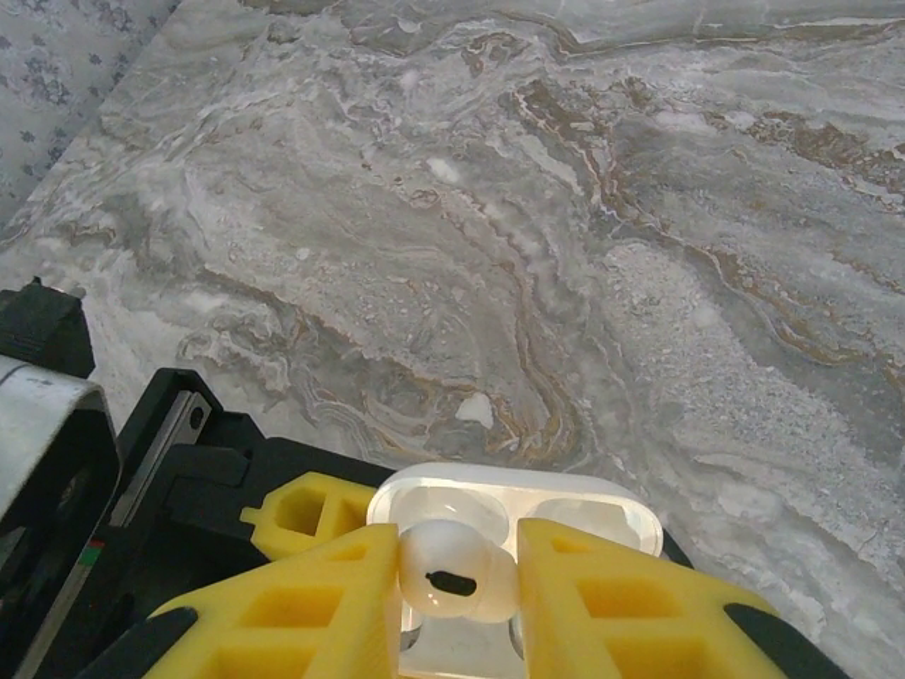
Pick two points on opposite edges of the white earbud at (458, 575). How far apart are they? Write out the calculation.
Physical size ≈ 1.5 cm
Edge pixels: (458, 522), (458, 617)
Apparent size = 617 − 522 = 95 px
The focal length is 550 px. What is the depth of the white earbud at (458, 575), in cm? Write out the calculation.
Depth = focal length × physical size / apparent size = 550 × 1.5 / 95 = 8.7 cm
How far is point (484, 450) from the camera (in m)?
0.286
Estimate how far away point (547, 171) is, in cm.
35.4
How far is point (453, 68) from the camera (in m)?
0.429
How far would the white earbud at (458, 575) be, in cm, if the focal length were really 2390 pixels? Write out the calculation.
Depth = focal length × physical size / apparent size = 2390 × 1.5 / 95 = 37.7 cm
